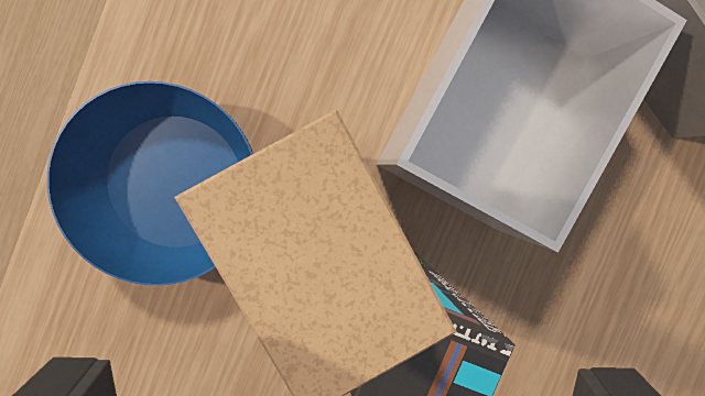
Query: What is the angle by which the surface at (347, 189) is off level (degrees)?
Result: 0
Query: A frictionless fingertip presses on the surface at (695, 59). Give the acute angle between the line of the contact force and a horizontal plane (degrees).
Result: 0
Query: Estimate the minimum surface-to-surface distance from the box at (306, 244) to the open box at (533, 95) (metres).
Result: 0.03
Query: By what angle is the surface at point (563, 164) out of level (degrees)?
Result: 90
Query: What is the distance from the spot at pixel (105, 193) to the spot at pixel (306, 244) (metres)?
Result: 0.30
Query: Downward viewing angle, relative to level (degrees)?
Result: 84
